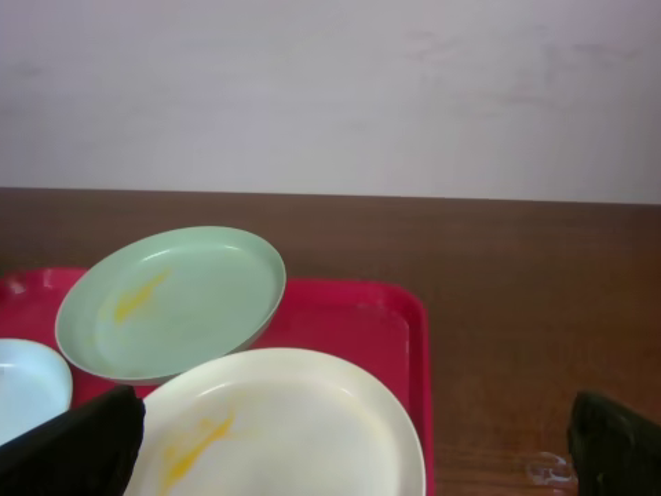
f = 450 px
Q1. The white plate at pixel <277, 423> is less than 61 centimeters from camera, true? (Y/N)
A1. Y

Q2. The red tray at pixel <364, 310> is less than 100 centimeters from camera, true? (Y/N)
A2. Y

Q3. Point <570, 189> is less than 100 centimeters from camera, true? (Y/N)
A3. Y

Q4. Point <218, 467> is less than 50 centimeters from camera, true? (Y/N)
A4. Y

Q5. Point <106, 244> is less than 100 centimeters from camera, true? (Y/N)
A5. Y

